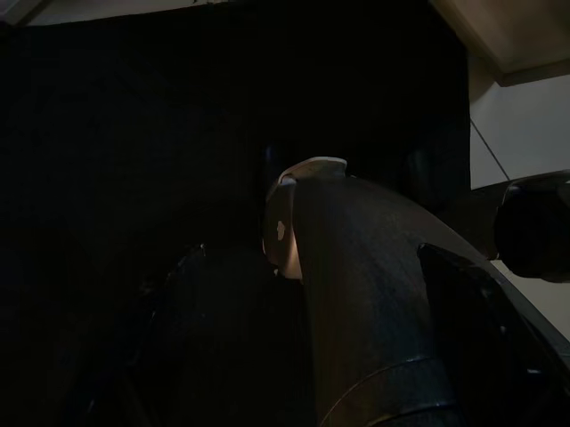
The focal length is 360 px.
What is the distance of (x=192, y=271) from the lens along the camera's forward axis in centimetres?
10.4

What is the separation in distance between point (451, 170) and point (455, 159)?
0.067 feet

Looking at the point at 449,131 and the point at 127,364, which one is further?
the point at 449,131

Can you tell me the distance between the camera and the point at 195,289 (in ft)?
0.340

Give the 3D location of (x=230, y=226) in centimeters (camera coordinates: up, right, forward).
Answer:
(-1.8, -8.8, 58.8)

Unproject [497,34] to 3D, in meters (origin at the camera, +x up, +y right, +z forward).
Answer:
(0.275, 0.323, 0.534)

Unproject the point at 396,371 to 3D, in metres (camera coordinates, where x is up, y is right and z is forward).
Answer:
(-0.043, 0.031, 0.097)

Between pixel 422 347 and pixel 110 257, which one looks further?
pixel 110 257

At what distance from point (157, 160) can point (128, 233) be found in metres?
0.124

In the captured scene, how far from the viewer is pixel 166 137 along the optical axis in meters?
0.562

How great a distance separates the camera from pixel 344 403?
0.330 ft

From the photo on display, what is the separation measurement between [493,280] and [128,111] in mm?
573

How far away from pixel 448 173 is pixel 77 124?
634mm

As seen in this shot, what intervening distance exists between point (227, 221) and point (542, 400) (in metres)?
0.539

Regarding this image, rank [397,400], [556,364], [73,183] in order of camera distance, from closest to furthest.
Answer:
[556,364] → [397,400] → [73,183]

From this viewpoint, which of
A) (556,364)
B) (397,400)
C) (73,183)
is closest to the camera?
(556,364)

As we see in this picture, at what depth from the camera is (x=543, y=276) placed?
296 millimetres

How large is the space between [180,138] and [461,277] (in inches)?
21.27

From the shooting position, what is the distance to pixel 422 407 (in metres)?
0.086

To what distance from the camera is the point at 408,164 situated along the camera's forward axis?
0.634 meters

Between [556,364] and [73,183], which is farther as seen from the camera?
[73,183]

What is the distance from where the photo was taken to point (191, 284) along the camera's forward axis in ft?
0.330

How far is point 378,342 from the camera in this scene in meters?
0.105
